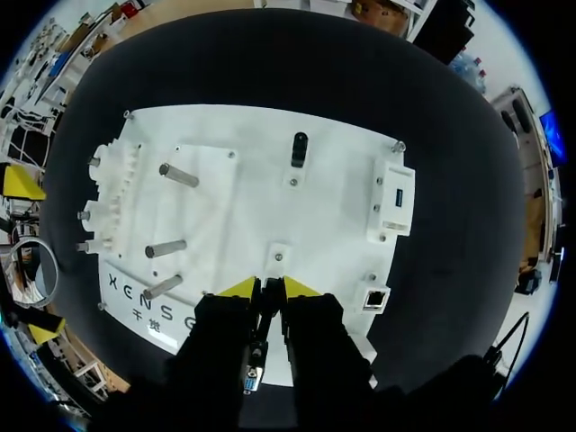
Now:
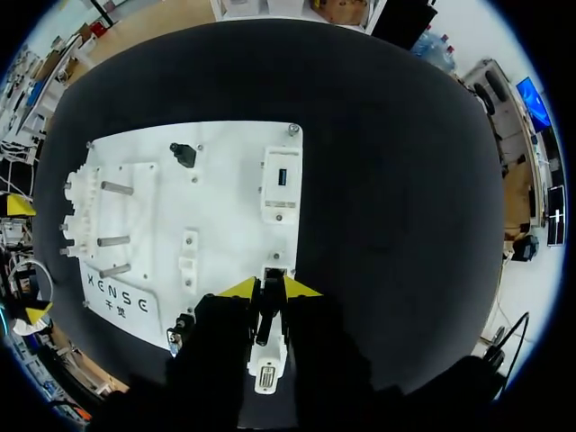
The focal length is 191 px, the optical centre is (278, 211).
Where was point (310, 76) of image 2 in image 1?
[402, 93]
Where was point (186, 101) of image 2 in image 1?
[273, 85]
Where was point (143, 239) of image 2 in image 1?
[208, 247]
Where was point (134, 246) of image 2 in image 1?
[193, 254]
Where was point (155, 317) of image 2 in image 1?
hidden
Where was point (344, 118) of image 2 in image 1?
[431, 144]
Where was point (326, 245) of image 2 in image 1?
[410, 266]
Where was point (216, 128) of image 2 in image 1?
[317, 126]
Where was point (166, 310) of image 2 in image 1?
hidden
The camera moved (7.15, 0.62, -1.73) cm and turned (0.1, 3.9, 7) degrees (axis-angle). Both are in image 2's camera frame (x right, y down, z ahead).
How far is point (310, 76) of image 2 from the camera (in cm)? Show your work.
In image 1: (402, 93)
Lens distortion: too large to triangulate
Depth by eye ≈ 16.8 cm
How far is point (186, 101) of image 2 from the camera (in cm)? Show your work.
In image 1: (273, 85)
Lens distortion: too large to triangulate
Depth by eye ≈ 16.7 cm
